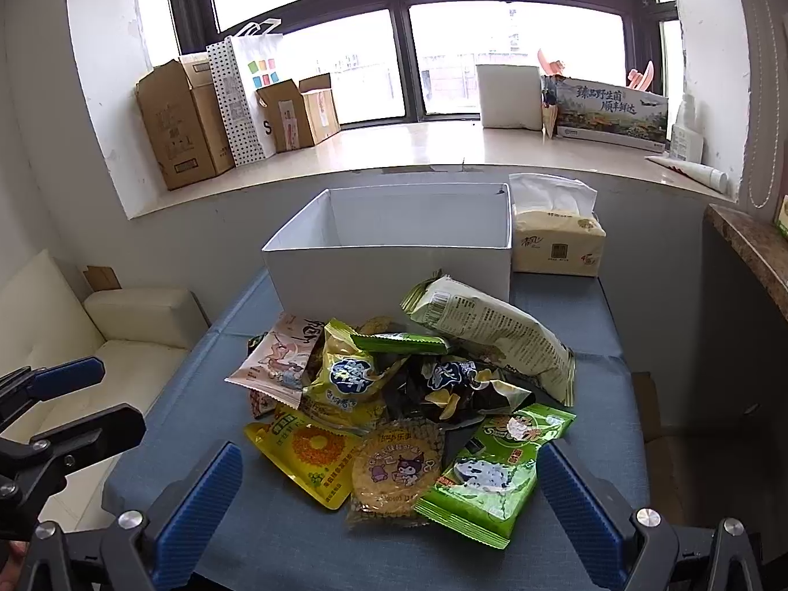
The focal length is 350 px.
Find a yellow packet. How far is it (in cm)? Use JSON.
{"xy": [342, 396], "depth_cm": 29.1}
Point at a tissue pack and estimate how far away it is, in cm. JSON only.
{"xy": [560, 235], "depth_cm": 42.8}
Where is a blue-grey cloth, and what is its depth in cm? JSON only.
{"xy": [428, 588], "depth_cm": 21.8}
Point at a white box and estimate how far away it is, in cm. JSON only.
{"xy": [352, 253], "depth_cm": 37.1}
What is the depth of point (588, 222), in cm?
42.3
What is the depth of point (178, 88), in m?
0.65
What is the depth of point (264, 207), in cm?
67.2
